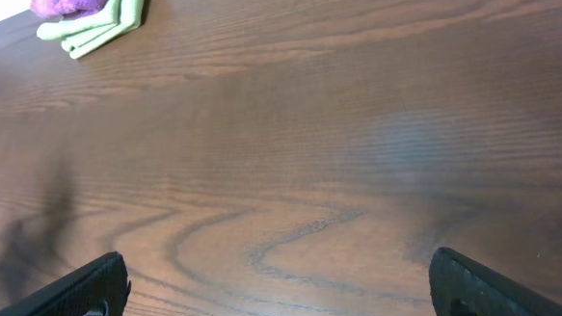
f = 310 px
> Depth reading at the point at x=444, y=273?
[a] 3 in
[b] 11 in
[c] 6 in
[a]
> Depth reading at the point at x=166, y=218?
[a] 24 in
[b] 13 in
[b]
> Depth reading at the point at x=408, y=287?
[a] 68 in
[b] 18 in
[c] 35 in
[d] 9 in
[d]
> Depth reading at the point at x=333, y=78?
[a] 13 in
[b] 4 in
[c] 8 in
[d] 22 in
[a]
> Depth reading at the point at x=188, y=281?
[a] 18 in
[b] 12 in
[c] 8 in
[b]
